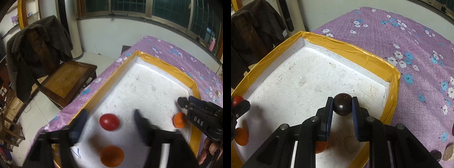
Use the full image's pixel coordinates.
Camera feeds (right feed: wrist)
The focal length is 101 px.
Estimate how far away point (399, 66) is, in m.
0.18
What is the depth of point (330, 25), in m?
0.30
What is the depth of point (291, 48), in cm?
19.8
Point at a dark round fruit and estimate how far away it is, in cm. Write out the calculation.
Location: (342, 104)
Opposite edges: (342, 92), (342, 116)
Size in the image = 116 - 92 = 24 px
Real size ≈ 2.7 cm
Distance from the camera = focal length * real size / size in the image = 101 * 2.7 / 24 = 11.4 cm
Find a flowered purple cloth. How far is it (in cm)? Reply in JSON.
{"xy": [416, 45], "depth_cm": 20.6}
